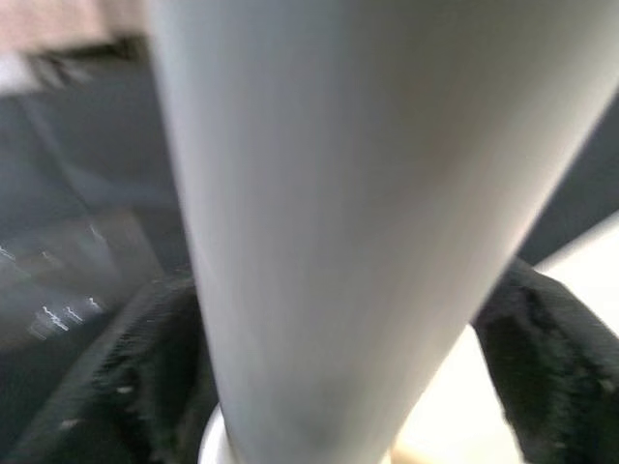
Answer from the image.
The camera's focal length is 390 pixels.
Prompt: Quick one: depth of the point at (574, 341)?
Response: 6.1 cm

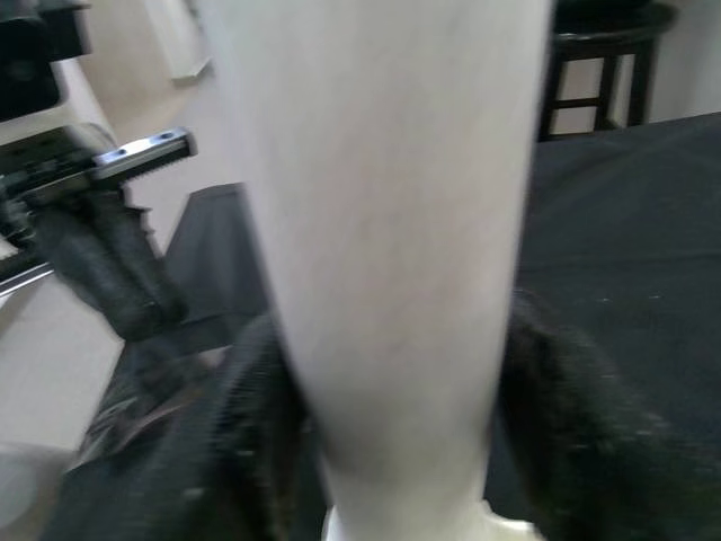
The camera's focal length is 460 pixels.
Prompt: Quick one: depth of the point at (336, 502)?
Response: 9.1 cm

